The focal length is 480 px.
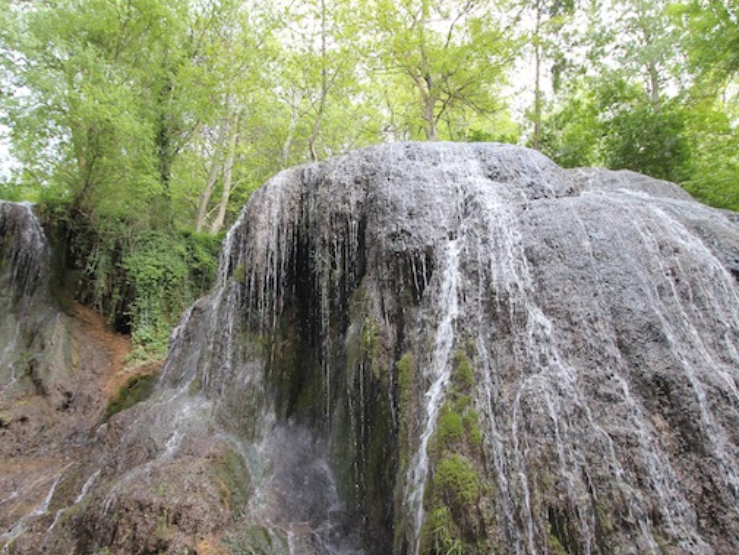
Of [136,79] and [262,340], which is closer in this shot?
[262,340]

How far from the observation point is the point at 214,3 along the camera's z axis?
49.0ft

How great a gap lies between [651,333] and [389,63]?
11.3m

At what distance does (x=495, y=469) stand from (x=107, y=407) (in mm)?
7478

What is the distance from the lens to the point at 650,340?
4.55m

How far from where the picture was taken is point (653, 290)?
16.3ft

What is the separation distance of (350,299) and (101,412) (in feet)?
18.1

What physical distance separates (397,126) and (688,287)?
16.6 m

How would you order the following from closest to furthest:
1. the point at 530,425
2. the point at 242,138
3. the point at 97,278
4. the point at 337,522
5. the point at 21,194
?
the point at 530,425 → the point at 337,522 → the point at 97,278 → the point at 21,194 → the point at 242,138

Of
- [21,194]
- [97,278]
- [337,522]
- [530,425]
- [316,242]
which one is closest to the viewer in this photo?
[530,425]

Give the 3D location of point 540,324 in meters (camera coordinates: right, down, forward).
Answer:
(1.75, 0.48, 4.85)

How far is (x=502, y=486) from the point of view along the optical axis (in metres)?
3.76

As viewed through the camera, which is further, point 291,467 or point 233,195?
point 233,195

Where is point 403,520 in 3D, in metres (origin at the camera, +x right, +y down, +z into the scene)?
(0.30, 2.17, 4.18)

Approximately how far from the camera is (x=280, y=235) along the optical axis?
760 centimetres

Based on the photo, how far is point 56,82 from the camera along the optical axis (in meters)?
9.94

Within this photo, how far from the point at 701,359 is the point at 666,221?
2.12 m

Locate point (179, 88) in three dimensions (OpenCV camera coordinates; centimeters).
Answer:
(-538, -531, 1357)

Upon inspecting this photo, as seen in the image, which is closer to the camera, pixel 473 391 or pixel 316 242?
pixel 473 391

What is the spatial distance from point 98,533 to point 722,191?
12.2 m

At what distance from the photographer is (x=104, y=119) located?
10.0 m

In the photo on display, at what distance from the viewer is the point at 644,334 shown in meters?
4.60

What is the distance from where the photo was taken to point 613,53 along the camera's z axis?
15.5 metres
